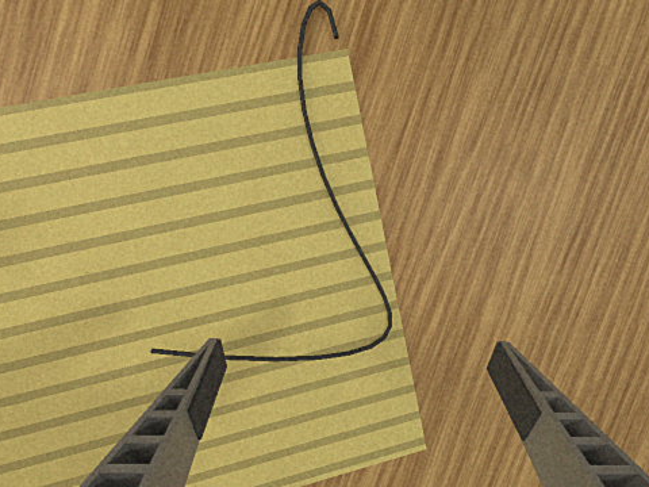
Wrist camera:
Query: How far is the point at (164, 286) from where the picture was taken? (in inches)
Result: Roughly 8.1in from the viewpoint.
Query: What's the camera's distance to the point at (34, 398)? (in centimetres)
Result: Roughly 20.6cm.
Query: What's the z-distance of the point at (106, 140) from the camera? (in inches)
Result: Maybe 7.7in.
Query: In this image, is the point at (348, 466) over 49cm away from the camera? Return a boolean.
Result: False
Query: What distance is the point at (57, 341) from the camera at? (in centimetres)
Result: Somewhere near 20.4cm.
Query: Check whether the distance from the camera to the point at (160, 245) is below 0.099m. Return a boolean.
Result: False
